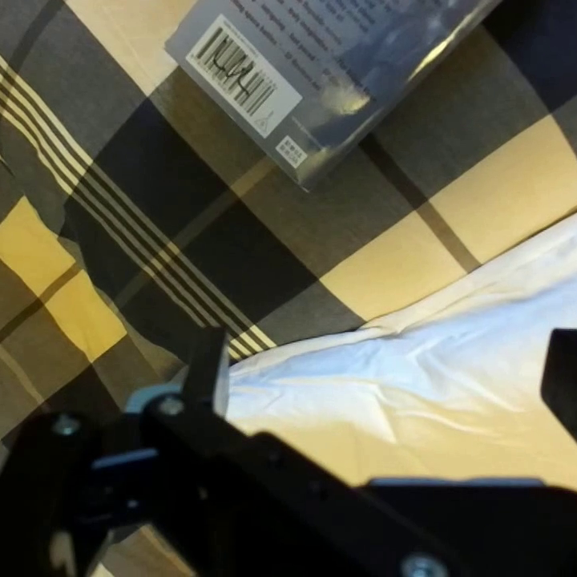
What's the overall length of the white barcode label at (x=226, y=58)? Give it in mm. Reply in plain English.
Physically, the white barcode label at (x=226, y=58) is about 58 millimetres in length.
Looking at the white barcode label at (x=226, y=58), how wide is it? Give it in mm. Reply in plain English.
The real-world width of the white barcode label at (x=226, y=58) is close to 28 millimetres.
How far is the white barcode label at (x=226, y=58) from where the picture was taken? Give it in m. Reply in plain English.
The white barcode label at (x=226, y=58) appears at a camera distance of 0.298 metres.
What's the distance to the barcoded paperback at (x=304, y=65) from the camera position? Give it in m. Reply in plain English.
From the viewpoint of this photo, the barcoded paperback at (x=304, y=65) is 0.293 metres away.
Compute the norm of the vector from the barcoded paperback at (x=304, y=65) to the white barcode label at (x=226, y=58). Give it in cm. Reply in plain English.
The distance separating the barcoded paperback at (x=304, y=65) and the white barcode label at (x=226, y=58) is roughly 4.0 centimetres.
